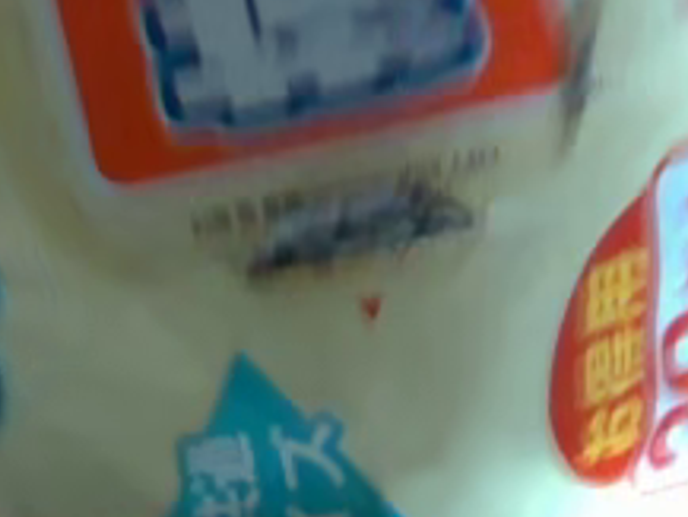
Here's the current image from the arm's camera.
1. The point at column 603, row 359 and the point at column 134, row 337: distance in centimeters?
about 5 centimetres
2. Range to the point at column 122, row 264 in centimeters?
about 9 centimetres
3. The point at column 318, row 93 — depth in centimeters?
about 9 centimetres
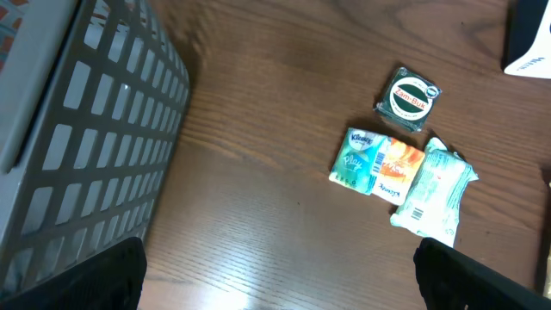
4. The point at column 380, row 85 and the point at column 281, row 213: distance in centimeters?
about 22 centimetres
5. Range to the point at column 437, row 183 in centimeters?
about 35 centimetres
6. The point at column 38, row 294 — depth in centimeters?
about 6 centimetres
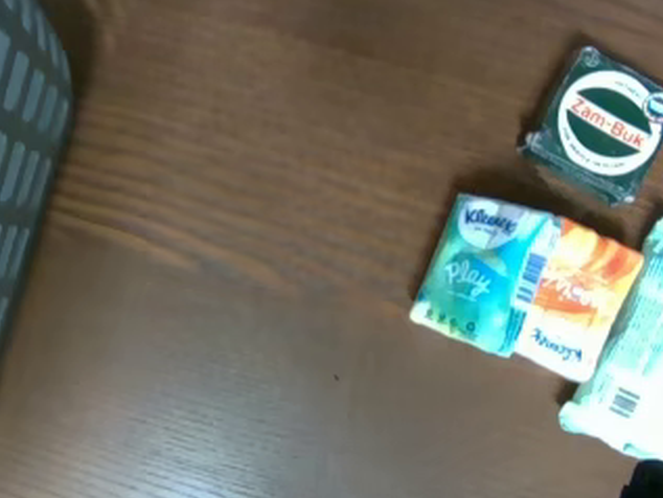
7. The point at column 275, row 32 and the point at column 446, row 388: distance in centimeters?
about 22 centimetres
8. Range to the point at column 99, row 185 in centimeters?
about 38 centimetres
9. The point at column 275, row 32 — depth in centimeters?
about 39 centimetres
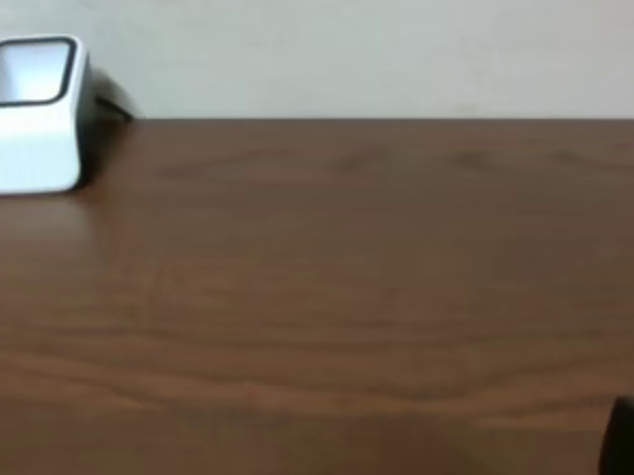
10. The point at column 391, row 166 and the point at column 225, row 124: distance in centimeters?
about 16 centimetres
11. Range to the point at column 297, row 395 in centimeters?
about 33 centimetres
12. The point at column 391, row 166 — depth in centimeters?
about 53 centimetres
